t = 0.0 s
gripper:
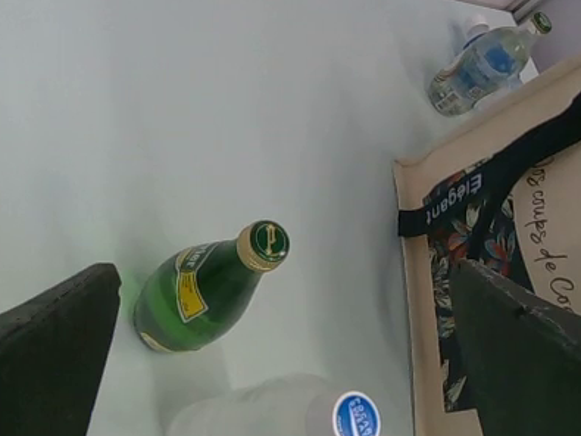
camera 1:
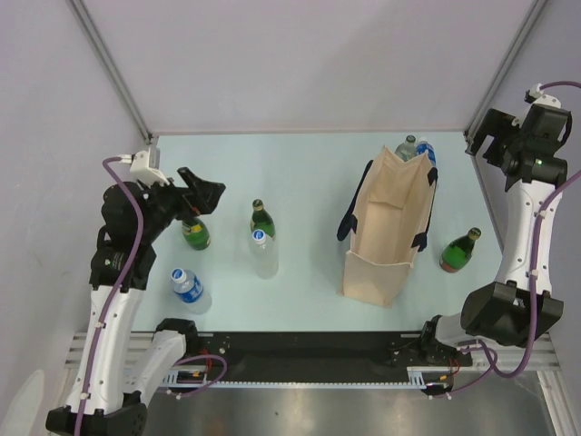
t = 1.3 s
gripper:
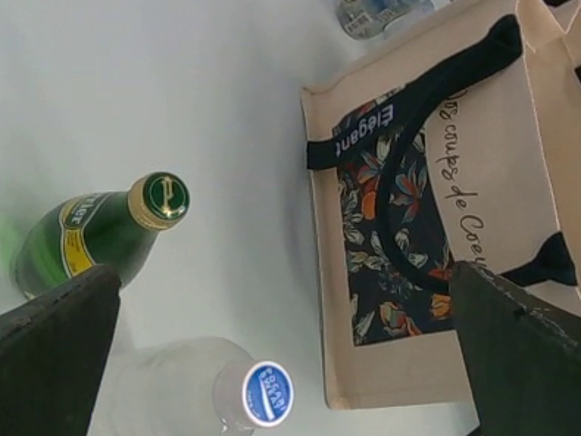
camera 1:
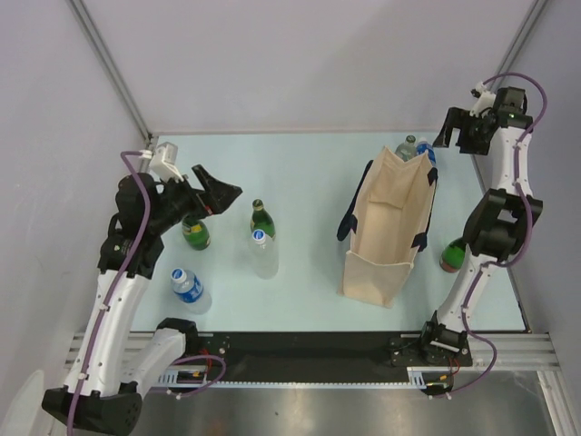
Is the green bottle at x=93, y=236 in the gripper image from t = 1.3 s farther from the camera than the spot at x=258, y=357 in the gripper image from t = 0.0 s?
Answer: no
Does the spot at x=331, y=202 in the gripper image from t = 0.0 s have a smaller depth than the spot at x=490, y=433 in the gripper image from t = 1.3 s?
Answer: no
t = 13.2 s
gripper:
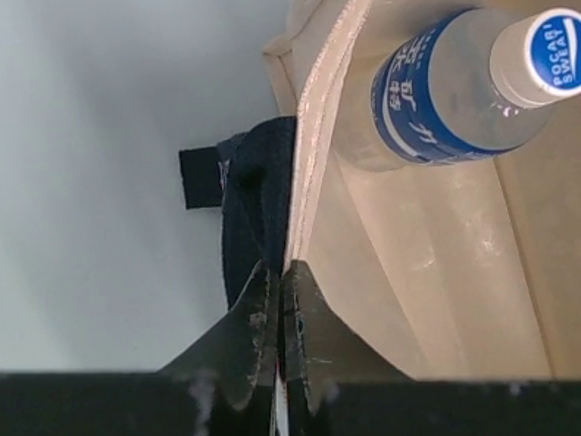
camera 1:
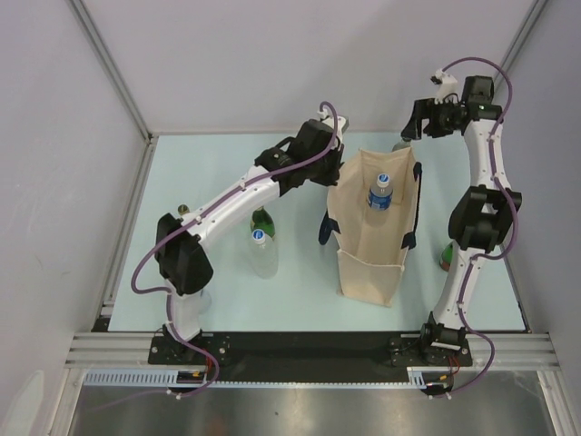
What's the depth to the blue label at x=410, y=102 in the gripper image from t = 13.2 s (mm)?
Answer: about 237 mm
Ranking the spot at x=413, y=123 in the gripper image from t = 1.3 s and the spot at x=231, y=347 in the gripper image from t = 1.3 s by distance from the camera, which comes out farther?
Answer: the spot at x=413, y=123 in the gripper image from t = 1.3 s
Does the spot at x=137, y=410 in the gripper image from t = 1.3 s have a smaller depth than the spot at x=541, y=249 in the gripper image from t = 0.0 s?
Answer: yes
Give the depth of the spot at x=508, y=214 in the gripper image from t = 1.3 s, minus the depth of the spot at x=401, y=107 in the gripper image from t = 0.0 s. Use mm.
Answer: -319 mm
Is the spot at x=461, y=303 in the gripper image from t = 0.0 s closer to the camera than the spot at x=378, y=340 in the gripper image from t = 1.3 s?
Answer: yes
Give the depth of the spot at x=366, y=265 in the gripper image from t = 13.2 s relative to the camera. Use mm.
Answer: about 381 mm
